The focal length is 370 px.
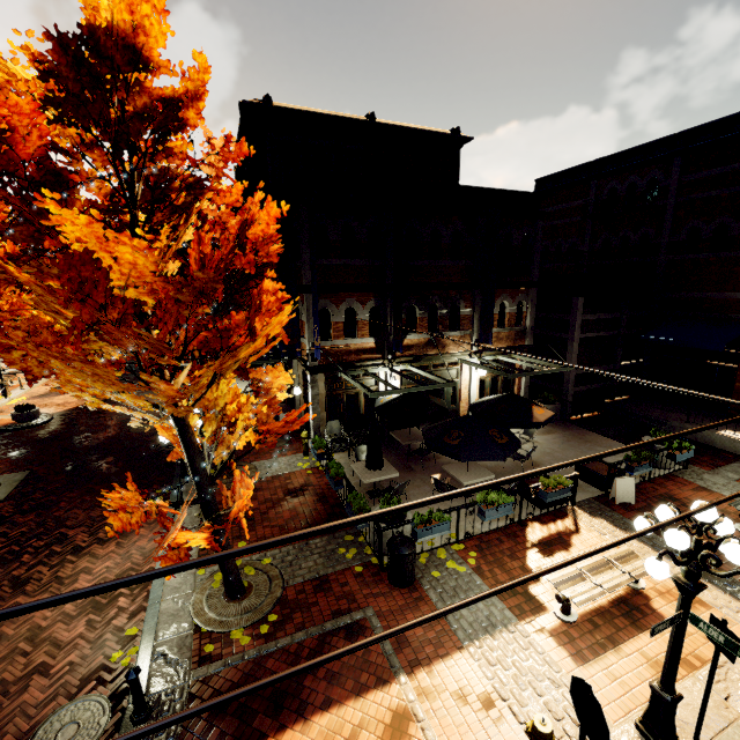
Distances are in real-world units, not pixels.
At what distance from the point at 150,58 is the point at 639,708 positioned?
12.0 metres

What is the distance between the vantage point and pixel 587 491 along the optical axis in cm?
1133

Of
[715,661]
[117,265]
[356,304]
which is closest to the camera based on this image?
[117,265]

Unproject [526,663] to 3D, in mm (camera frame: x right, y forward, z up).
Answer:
(2660, 6281, -4976)

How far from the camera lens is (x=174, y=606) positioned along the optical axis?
7.50 metres

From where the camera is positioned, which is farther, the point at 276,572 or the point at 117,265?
the point at 276,572

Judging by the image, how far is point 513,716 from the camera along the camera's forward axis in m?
5.52

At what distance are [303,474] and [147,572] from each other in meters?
12.1

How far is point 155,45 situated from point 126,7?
1.62 ft

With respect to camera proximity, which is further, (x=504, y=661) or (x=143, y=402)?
(x=504, y=661)

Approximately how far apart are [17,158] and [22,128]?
34 centimetres

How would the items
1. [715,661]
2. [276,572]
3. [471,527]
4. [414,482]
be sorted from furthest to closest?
[414,482] → [471,527] → [276,572] → [715,661]

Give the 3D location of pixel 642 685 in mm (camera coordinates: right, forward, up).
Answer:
(4375, 5945, -5063)

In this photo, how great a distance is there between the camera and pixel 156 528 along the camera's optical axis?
10.1m

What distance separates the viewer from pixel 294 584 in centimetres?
804

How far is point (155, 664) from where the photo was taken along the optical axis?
636 cm

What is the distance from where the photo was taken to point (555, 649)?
6.54 m

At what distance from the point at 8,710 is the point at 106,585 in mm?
8382

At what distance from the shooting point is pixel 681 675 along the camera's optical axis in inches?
239

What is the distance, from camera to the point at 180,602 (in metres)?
7.58

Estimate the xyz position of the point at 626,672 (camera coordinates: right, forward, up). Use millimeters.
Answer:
(4245, 6133, -5012)

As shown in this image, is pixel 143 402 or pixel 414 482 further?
pixel 414 482

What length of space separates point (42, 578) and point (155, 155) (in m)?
9.50
